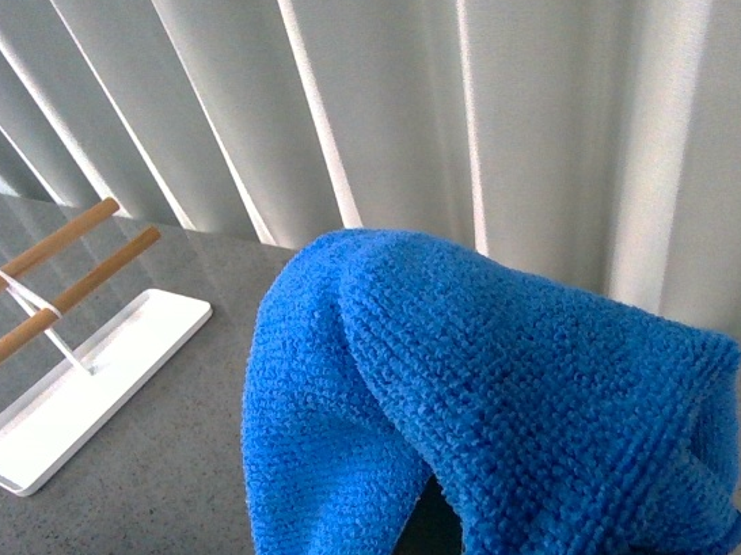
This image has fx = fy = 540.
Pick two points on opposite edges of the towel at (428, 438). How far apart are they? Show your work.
Actual size ≈ 9.5 cm
Endpoints: (242, 438), (737, 438)
Size in the image = 737 − 242 = 495 px
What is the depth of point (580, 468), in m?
0.067
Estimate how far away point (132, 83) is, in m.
0.593
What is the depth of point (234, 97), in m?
0.559
